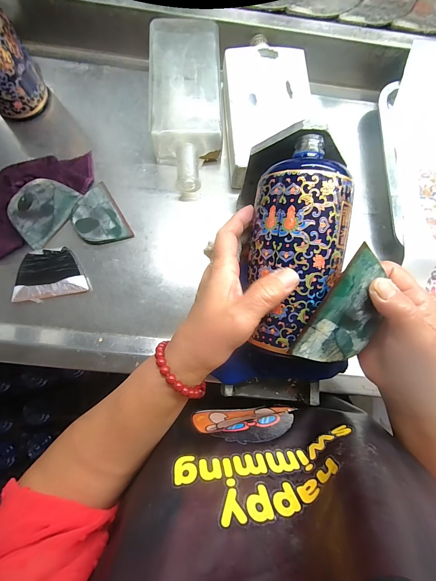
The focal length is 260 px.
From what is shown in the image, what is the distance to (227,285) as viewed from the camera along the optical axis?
199mm

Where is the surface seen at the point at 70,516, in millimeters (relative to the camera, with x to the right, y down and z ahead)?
(-117, 178, 204)

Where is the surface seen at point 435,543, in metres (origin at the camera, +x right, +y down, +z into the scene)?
(0.127, 0.148, 0.151)

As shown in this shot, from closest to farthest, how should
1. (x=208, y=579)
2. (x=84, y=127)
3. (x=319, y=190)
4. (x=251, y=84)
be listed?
1. (x=208, y=579)
2. (x=319, y=190)
3. (x=251, y=84)
4. (x=84, y=127)

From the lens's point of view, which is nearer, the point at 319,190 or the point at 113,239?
the point at 319,190

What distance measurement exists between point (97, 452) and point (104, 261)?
0.683ft

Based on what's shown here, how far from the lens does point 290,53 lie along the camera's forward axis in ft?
1.107

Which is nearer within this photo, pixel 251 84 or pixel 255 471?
pixel 255 471

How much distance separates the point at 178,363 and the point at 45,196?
0.273 metres

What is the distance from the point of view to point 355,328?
0.207 m

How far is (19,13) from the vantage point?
379 mm

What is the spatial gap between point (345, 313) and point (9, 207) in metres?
0.374

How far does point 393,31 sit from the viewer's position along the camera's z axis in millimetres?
357

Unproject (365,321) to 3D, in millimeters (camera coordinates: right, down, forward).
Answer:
(118, 25, 206)

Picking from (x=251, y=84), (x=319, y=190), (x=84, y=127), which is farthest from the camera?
(x=84, y=127)

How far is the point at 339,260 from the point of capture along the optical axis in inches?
8.36

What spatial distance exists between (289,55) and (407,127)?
196 mm

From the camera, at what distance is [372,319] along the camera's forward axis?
20.8 cm

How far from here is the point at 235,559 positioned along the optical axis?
0.150 m

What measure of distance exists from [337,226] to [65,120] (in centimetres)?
39.5

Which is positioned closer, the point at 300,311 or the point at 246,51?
the point at 300,311

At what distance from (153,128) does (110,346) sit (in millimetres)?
266

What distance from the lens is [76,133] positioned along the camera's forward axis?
35.6cm
